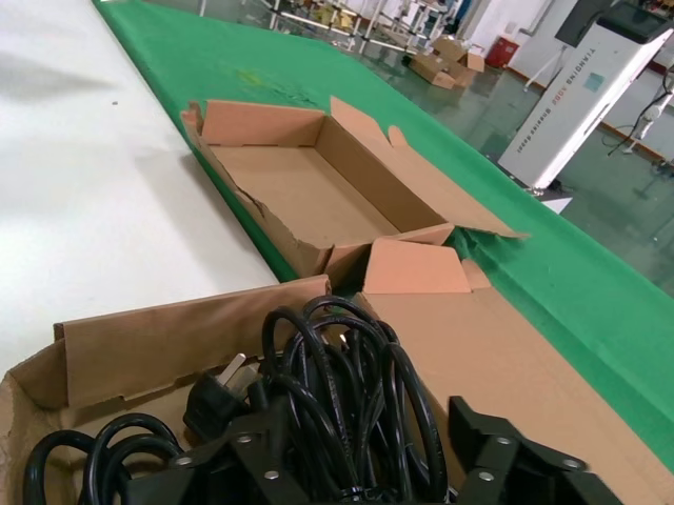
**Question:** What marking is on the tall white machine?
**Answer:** It has a line of dark lettering running along its side.

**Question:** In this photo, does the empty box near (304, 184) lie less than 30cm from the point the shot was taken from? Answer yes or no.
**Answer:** No.

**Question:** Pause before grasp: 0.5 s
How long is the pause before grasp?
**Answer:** 0.5 s

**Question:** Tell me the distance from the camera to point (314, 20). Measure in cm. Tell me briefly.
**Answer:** 446.5cm or so.

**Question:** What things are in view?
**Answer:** Open cardboard boxes, black cables with a plug, a green covering, a white surface, a tall white machine and black gripper parts are in view.

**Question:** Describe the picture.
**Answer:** A black gripper is over an open cardboard box of black cables, with another open box behind it on a green covering beside a white surface.

